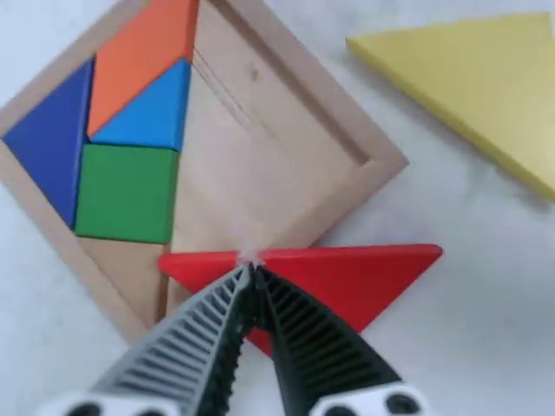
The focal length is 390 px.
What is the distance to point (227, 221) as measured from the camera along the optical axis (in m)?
0.153

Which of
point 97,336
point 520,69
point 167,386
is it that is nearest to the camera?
point 167,386

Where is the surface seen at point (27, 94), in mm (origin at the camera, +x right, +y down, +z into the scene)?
(-104, -48, 164)

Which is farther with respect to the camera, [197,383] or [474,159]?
[474,159]

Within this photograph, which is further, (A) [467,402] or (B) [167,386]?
(A) [467,402]

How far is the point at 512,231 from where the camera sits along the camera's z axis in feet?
0.453

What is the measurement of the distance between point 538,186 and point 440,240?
3.7 centimetres

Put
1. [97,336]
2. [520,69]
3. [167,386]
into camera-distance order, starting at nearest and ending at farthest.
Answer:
[167,386] < [520,69] < [97,336]

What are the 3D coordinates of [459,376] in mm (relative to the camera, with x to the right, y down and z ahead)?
(64, 59, 139)

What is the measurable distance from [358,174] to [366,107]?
0.026m

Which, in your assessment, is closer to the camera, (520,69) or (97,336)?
(520,69)

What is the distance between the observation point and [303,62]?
0.149 metres

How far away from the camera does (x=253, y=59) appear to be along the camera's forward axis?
0.501 feet

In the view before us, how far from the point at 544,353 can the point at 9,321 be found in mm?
208

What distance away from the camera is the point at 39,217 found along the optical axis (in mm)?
161

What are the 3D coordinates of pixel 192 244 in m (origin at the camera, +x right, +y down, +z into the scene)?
(-0.033, 0.014, 0.154)

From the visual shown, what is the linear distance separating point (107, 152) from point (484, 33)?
14.5 centimetres

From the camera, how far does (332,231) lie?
148 mm

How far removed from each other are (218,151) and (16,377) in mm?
128

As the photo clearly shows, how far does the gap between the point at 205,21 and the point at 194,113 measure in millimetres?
37

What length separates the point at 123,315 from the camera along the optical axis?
0.154 m

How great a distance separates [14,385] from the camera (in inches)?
6.48

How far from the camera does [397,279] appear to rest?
0.134m
